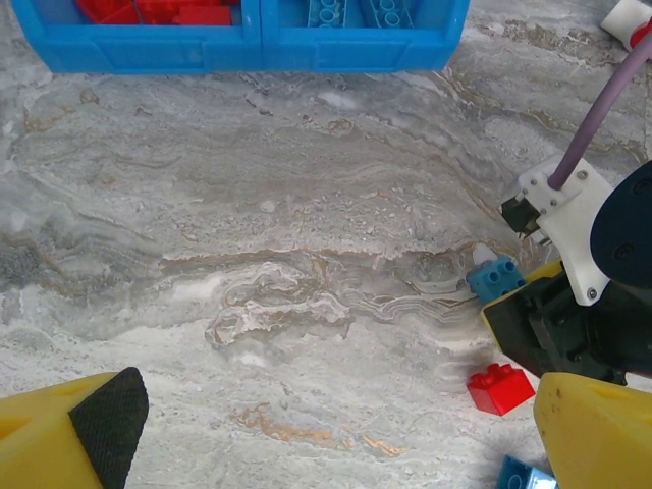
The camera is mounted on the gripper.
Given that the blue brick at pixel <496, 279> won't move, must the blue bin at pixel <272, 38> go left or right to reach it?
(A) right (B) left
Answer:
(A)
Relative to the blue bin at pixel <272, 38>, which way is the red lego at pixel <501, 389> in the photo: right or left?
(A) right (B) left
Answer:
(A)
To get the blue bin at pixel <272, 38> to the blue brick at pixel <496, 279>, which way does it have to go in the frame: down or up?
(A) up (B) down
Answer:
(B)
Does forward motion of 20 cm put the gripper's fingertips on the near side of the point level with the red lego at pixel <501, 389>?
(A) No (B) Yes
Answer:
(A)
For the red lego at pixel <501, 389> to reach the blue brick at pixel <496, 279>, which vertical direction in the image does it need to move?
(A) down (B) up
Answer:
(B)
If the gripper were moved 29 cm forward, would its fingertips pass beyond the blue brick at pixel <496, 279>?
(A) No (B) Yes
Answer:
(B)
